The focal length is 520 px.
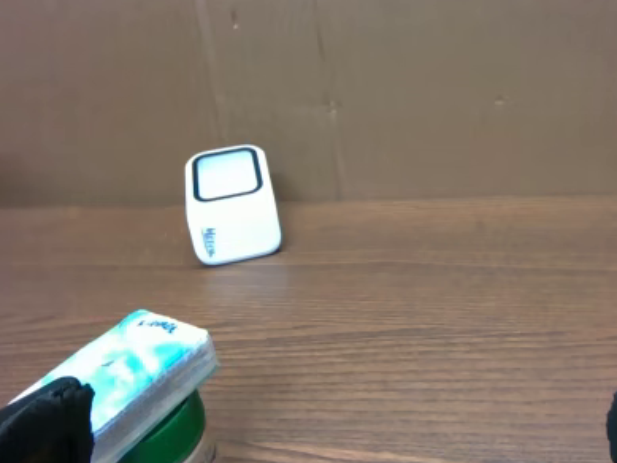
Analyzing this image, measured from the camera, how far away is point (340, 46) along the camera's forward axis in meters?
0.576

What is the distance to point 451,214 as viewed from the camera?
1.875 feet

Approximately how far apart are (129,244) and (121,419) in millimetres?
438

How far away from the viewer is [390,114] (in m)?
0.595

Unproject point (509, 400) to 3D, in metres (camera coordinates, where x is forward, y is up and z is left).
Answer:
(0.322, -0.109, -0.131)

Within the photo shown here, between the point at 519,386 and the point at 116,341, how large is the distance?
0.814ft

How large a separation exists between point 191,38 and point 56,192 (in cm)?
34.0

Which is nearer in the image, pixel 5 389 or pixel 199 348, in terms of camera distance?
pixel 199 348

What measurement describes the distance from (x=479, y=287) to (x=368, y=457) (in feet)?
0.639

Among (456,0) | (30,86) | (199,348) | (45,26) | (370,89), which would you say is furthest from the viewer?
(30,86)

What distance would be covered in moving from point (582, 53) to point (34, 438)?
0.575 metres

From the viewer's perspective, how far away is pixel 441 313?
0.416 m

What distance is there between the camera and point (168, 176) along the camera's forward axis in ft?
2.390

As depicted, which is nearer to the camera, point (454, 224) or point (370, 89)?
point (454, 224)

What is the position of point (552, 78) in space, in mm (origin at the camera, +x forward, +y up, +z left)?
(522, 165, -263)

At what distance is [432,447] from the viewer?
302mm

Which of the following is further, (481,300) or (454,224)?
(454,224)

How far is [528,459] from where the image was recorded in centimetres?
28.3

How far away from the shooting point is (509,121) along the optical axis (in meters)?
0.557

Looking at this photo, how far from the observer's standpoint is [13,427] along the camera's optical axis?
8.0 cm

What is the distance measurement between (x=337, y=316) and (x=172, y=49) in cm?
40.5

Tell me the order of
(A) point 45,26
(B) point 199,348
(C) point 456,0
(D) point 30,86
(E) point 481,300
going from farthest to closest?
(D) point 30,86 > (A) point 45,26 > (C) point 456,0 > (E) point 481,300 > (B) point 199,348

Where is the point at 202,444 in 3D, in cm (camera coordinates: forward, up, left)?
(25.8, -10.3, 5.1)
